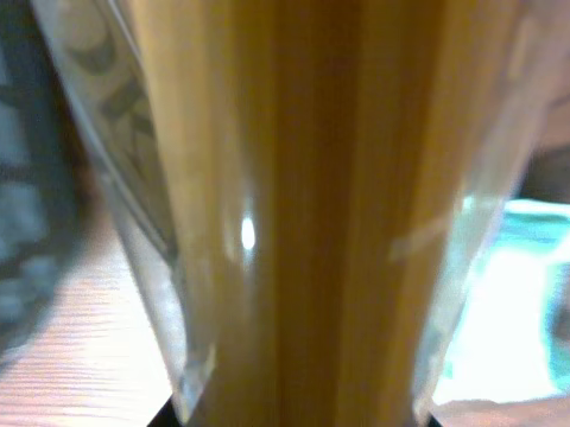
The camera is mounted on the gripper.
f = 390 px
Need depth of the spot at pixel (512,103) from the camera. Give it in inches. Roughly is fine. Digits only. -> 8
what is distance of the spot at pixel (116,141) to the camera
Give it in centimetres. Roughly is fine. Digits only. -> 22
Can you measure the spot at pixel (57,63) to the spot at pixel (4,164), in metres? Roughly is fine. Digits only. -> 0.08
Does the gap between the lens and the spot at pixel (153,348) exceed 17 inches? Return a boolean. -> False
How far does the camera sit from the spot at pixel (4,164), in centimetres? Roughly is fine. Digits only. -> 17
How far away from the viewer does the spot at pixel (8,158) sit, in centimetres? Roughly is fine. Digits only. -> 17
